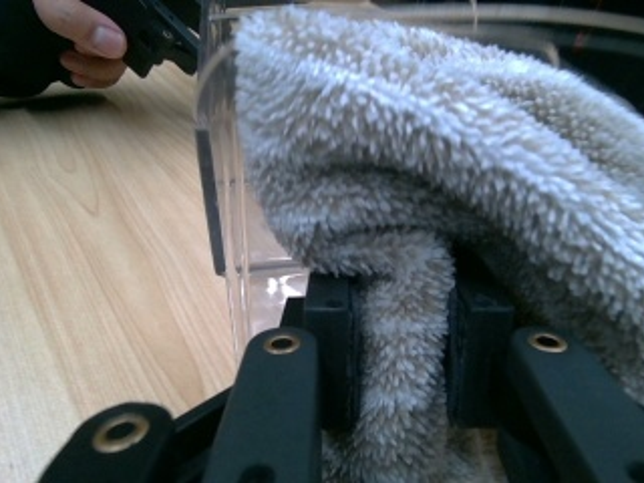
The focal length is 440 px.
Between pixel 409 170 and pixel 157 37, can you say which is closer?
pixel 409 170

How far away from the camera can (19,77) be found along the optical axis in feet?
0.996

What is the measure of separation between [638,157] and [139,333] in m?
0.195

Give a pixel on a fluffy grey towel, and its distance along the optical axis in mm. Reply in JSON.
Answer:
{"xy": [492, 172], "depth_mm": 67}

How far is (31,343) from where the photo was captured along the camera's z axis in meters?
0.194

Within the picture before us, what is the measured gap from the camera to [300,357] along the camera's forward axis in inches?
2.60

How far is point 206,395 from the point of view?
181mm

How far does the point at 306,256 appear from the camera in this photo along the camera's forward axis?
0.085 m

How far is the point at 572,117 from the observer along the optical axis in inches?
2.92

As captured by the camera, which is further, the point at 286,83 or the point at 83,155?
the point at 83,155

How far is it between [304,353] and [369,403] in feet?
0.069

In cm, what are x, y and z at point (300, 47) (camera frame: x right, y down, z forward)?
(-0.4, -3.4, 7.7)

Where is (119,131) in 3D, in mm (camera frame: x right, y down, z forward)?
(-143, -78, 321)

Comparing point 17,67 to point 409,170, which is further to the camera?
point 17,67

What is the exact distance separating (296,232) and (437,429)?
0.147 feet

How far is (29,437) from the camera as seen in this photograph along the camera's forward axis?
0.166m

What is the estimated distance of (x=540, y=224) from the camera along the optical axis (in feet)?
0.219

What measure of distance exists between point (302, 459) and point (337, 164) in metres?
0.048
